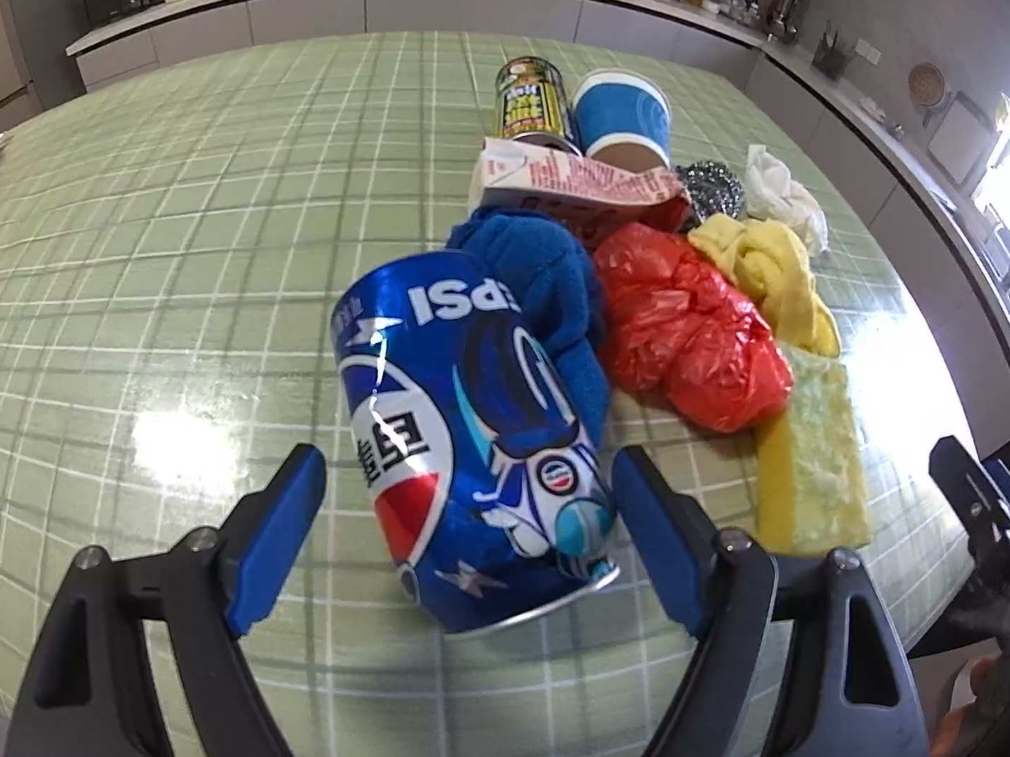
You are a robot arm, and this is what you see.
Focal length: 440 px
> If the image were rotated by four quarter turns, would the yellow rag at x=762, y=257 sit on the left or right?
Right
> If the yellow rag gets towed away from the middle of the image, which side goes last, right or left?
Left
